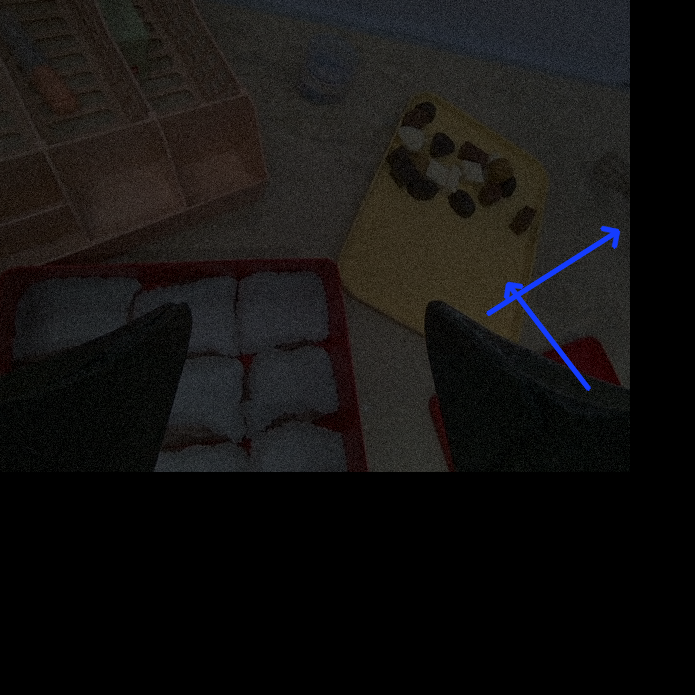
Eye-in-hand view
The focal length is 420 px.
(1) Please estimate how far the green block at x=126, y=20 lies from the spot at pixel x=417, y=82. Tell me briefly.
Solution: It comes to 0.359 m.
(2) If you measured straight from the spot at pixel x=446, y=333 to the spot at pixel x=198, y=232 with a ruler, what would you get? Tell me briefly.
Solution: They're about 0.318 m apart.
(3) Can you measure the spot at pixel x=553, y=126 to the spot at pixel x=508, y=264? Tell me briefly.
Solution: Somewhere around 0.268 m.
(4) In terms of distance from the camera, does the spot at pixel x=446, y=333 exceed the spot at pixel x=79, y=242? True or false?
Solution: false
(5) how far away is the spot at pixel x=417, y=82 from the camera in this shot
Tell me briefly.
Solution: Approximately 0.568 m.
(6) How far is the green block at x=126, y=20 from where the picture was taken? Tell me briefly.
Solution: 0.392 m, roughly.
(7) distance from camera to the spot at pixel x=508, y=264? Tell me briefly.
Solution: That's 0.499 m.
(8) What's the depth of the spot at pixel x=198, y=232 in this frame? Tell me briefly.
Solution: It's roughly 0.402 m from the lens.
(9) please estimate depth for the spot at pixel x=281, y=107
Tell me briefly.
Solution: That's 0.484 m.
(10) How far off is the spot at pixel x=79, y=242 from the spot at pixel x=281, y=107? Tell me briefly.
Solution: Just about 0.253 m.
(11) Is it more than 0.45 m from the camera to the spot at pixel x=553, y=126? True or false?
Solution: true
